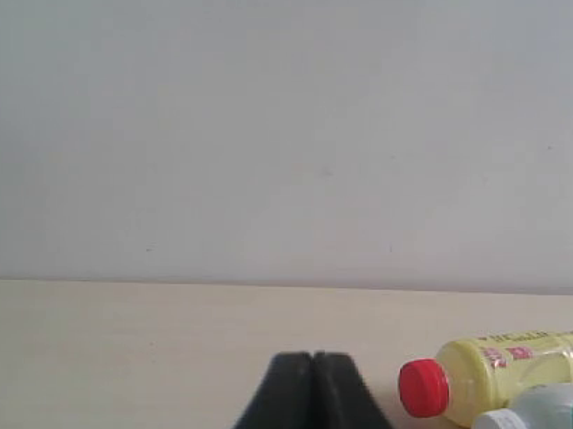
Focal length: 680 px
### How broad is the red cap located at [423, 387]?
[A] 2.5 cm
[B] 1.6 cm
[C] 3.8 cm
C

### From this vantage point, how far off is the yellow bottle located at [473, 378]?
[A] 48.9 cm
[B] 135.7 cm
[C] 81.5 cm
A

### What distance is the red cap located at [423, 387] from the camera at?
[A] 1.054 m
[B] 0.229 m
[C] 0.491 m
C

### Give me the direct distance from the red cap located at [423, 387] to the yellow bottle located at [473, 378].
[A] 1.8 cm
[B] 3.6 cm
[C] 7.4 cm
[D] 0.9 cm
B

